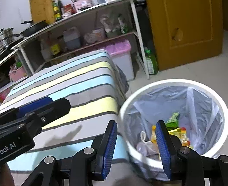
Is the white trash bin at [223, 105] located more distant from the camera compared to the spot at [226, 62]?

No.

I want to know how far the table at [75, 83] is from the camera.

40.4 centimeters.

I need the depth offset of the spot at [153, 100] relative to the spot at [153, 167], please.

The gap is 18.2 centimeters.

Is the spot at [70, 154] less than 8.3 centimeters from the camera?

No.

